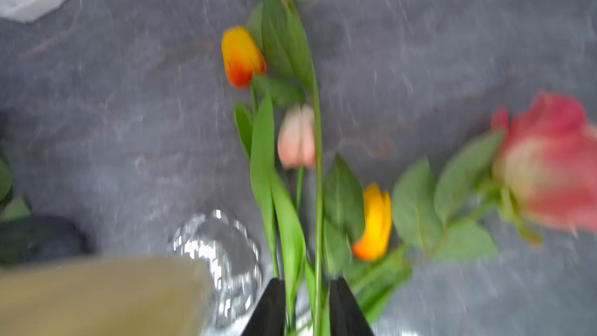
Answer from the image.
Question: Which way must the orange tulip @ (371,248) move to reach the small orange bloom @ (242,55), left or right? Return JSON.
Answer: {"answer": "left"}

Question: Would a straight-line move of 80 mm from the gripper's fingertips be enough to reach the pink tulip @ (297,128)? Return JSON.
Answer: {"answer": false}

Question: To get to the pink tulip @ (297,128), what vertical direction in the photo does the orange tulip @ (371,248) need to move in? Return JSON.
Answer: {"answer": "up"}

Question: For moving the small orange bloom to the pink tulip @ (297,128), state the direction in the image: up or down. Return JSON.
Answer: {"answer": "down"}

